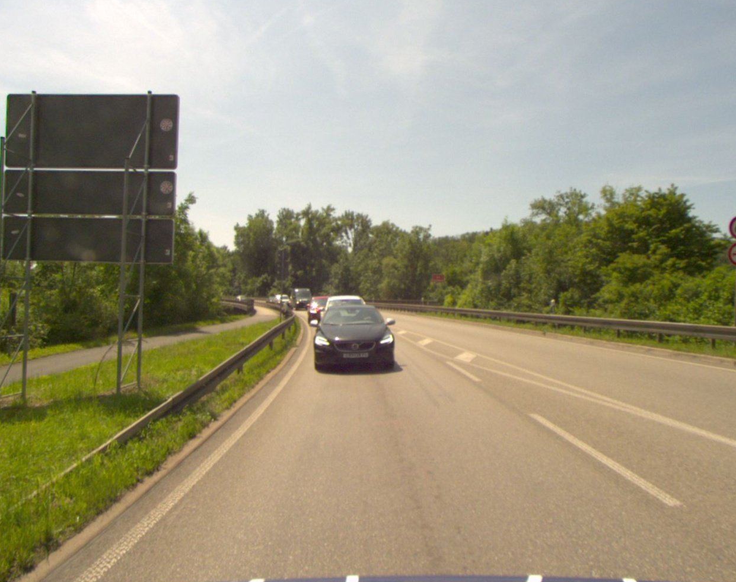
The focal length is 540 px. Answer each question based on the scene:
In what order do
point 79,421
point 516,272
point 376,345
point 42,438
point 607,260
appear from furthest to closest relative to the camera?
point 516,272 → point 607,260 → point 376,345 → point 79,421 → point 42,438

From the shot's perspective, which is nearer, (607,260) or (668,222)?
(668,222)

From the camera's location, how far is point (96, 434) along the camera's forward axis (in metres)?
6.41

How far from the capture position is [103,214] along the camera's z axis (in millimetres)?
8952

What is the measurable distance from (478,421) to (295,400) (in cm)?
313

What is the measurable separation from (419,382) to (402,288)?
6098cm

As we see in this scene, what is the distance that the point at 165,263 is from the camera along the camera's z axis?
8.89 m

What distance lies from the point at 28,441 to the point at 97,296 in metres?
18.2

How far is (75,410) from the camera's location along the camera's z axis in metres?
7.54

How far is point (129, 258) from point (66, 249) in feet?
3.65

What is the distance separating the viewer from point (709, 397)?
8636 millimetres

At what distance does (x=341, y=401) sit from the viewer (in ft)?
28.9

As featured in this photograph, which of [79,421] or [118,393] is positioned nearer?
[79,421]

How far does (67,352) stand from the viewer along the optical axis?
16775 mm

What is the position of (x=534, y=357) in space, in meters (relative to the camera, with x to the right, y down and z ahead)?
(4.38, 1.79, 14.40)

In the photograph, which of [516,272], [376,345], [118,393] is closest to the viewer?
[118,393]

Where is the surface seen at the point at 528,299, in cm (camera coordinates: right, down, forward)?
(839, 46, 2860)

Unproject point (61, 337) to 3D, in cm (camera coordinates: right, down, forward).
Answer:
(-1086, 167, 1873)

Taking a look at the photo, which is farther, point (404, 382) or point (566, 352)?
point (566, 352)

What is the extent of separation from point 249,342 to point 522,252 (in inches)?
803

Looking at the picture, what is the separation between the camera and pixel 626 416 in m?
7.53

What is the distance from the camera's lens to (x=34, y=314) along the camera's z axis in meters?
20.1

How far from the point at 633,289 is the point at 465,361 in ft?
31.0
